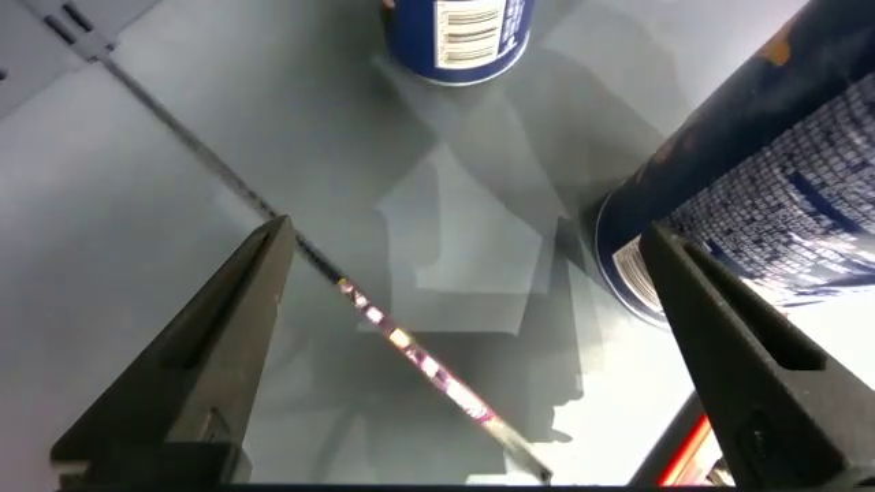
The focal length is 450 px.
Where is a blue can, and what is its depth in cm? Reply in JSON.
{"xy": [457, 40], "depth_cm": 17.0}
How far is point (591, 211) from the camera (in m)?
0.18
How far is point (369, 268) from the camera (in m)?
0.18
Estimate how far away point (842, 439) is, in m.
0.07
